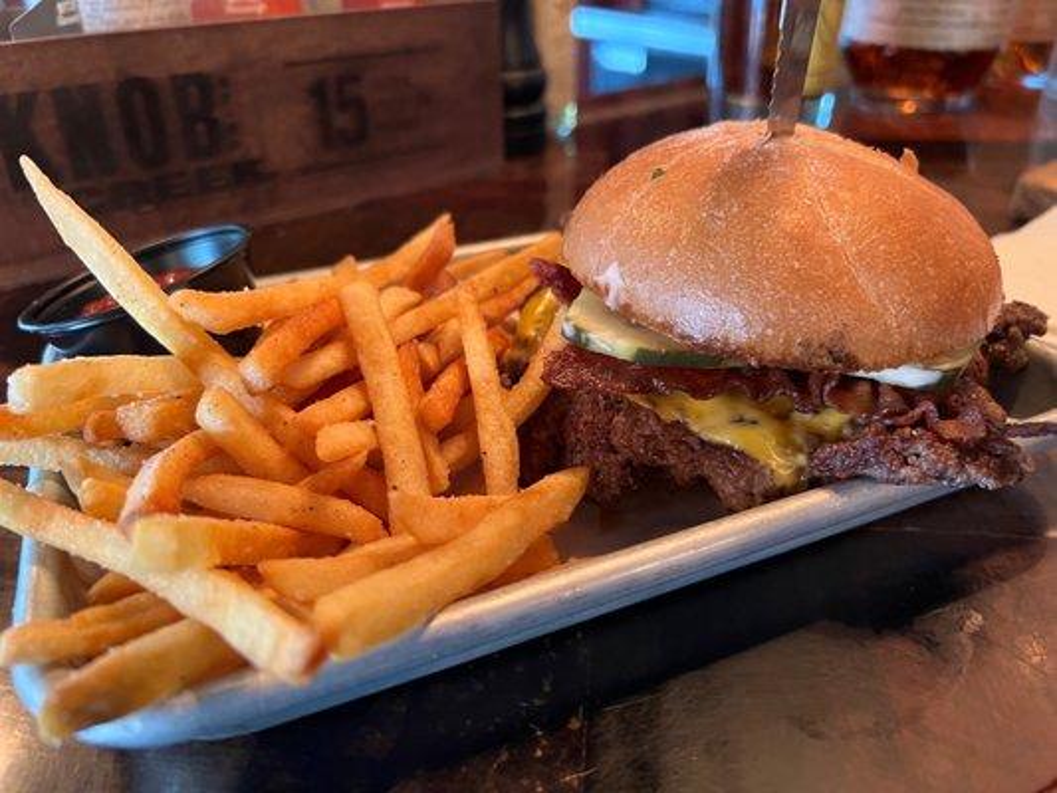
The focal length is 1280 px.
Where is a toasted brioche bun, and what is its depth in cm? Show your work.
Position in the image: (784, 252)
Opposite edges: (574, 217), (998, 284)
Size in pixels = √((998 - 574)² + (284 - 217)²) = 429 px
Actual size ≈ 10.4 cm
Distance from the camera = focal length · actual size / size in pixels = 1280 · 10.4 / 429 = 31.0 cm
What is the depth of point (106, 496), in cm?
27.8
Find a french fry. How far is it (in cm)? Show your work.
Position in the image: (151, 304)
Opposite edges: (20, 161), (310, 451)
Size in pixels = √((310 - 20)² + (451 - 161)²) = 410 px
Actual size ≈ 9.7 cm
Distance from the camera = focal length · actual size / size in pixels = 1280 · 9.7 / 410 = 30.3 cm
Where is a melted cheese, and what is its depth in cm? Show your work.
Position in the image: (752, 427)
Opposite edges: (629, 397), (837, 437)
Size in pixels = √((837 - 629)² + (437 - 397)²) = 212 px
Actual size ≈ 5.3 cm
Distance from the camera = focal length · actual size / size in pixels = 1280 · 5.3 / 212 = 32.0 cm
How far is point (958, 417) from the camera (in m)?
0.311
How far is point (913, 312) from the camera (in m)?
0.304
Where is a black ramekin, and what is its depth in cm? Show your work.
Position in the image: (155, 258)
Opposite edges: (26, 332), (246, 256)
Size in pixels = √((246 - 26)² + (332 - 256)²) = 233 px
Actual size ≈ 6.9 cm
Distance from the camera = focal length · actual size / size in pixels = 1280 · 6.9 / 233 = 37.9 cm
